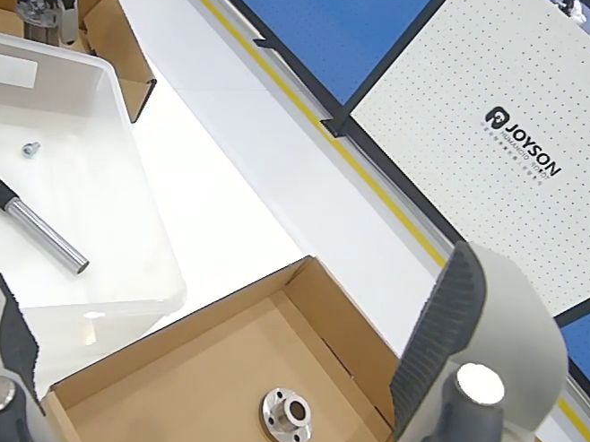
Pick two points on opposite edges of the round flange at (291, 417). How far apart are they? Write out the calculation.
True size ≈ 4.6 cm
Edge pixels: (261, 417), (311, 417)
Size in pixels = 311 - 261 = 50 px
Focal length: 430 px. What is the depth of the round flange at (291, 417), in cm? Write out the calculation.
Depth = focal length × true size / size in pixels = 430 × 4.6 / 50 = 39.6 cm
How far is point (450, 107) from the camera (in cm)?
125.0
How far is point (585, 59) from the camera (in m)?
1.005
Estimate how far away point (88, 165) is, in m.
0.452
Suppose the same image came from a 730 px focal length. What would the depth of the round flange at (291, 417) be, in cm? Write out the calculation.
Depth = focal length × true size / size in pixels = 730 × 4.6 / 50 = 67.2 cm
